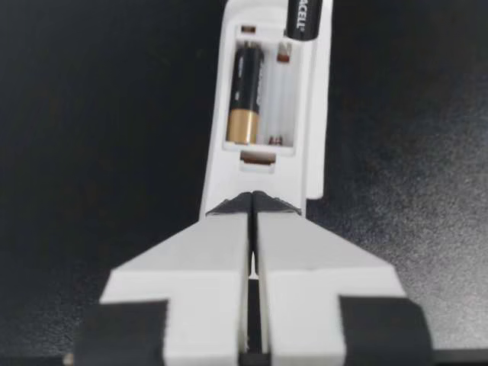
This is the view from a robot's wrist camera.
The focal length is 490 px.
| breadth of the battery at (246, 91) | 1.4 centimeters. |
